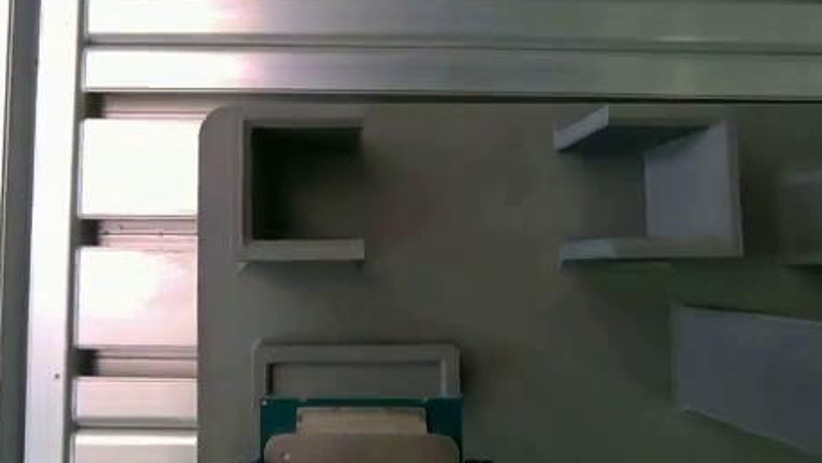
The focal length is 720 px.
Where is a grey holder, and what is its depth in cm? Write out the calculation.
Pixel: (686, 151)
Edges: (644, 110), (650, 259)
Span in the image = √((650 − 644)² + (259 − 110)²) = 149 px
Physical span ≈ 3.7 cm
Distance = focal length × physical span ÷ span in the image = 720 × 3.7 ÷ 149 = 17.9 cm
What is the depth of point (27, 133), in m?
0.225
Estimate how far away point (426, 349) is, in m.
0.200
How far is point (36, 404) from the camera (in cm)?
21.8
